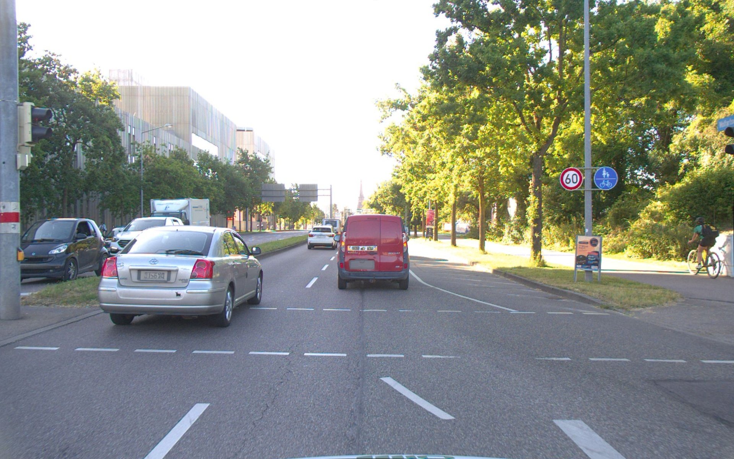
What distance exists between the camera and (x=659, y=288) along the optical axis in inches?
583

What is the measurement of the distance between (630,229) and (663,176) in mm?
6343

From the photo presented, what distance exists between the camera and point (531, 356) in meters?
7.77

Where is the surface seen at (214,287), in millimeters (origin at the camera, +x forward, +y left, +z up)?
(8302, 2137, -797)

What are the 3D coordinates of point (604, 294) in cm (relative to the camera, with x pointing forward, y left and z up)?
(1357, -509, -144)

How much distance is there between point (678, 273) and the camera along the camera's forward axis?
1848 cm

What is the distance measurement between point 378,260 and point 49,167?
3099cm

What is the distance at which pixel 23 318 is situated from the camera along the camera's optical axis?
31.1ft

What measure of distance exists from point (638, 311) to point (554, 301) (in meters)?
2.00

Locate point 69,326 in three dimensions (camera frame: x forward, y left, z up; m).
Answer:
(9.11, 4.49, -1.41)

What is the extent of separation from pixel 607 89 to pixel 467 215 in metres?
50.8

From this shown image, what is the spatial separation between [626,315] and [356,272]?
5.83 m

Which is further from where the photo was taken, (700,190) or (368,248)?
(700,190)

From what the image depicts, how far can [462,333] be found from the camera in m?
9.24

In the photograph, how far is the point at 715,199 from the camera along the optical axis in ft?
82.4

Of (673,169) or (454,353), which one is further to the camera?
(673,169)

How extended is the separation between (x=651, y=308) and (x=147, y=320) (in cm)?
938

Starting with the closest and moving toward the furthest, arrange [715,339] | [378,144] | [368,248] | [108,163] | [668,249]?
[715,339], [368,248], [668,249], [108,163], [378,144]

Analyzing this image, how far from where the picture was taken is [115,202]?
170ft

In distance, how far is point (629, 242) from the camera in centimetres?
2575

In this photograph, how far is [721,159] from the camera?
28.3 meters

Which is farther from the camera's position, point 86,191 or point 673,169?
point 86,191

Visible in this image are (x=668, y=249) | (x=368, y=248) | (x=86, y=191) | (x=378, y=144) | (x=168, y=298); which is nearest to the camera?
(x=168, y=298)
